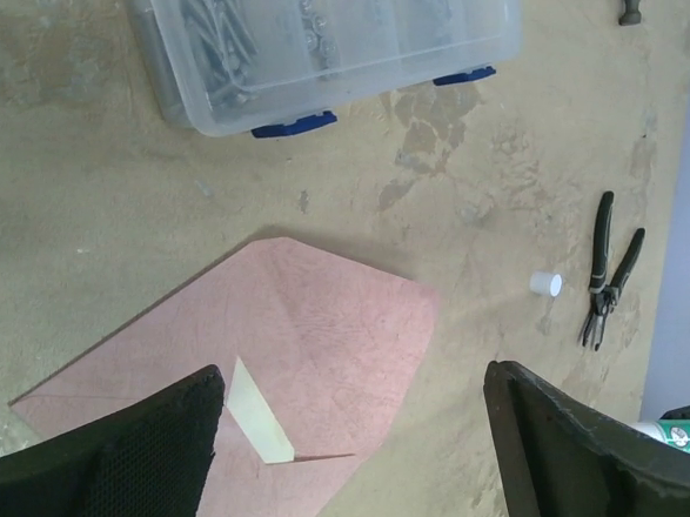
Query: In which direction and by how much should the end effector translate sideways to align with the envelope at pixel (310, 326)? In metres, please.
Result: 0.034 metres to the left.
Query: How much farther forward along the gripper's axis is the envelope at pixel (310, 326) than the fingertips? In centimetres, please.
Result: About 8.3 centimetres.
